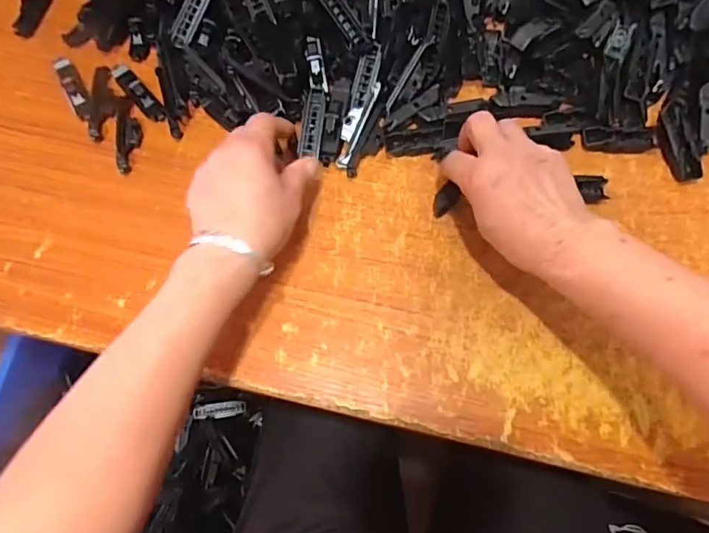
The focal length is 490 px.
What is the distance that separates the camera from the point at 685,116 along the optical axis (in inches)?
17.13

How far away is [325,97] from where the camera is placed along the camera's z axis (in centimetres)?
45.2

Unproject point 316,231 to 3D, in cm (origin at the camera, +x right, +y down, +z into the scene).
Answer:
(-3.3, -3.1, 42.9)

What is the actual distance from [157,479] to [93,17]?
0.452 m

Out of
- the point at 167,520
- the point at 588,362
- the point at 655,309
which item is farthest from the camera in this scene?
the point at 167,520

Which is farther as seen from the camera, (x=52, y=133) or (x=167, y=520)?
(x=167, y=520)

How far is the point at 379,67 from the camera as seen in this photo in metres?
0.452

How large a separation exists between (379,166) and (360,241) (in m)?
0.078

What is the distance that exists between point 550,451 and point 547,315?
0.107 m

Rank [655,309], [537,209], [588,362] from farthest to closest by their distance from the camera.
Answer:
[588,362] → [537,209] → [655,309]

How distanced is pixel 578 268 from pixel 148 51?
0.450 metres

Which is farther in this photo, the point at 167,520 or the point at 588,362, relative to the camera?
the point at 167,520

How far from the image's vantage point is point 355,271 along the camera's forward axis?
417 mm

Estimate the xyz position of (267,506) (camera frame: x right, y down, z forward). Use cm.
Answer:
(-7.9, 21.9, 44.2)

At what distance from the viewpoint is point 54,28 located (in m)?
0.504

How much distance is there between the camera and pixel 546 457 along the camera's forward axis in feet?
1.187

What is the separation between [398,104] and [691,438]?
360mm

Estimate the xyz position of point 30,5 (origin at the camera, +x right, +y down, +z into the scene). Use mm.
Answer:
(-336, -271, 506)

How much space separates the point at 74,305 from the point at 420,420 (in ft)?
0.986

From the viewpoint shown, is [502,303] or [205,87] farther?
[205,87]

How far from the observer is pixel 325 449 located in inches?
18.07

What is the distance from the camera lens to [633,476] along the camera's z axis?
0.353 metres

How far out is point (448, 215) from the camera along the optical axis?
43.1cm
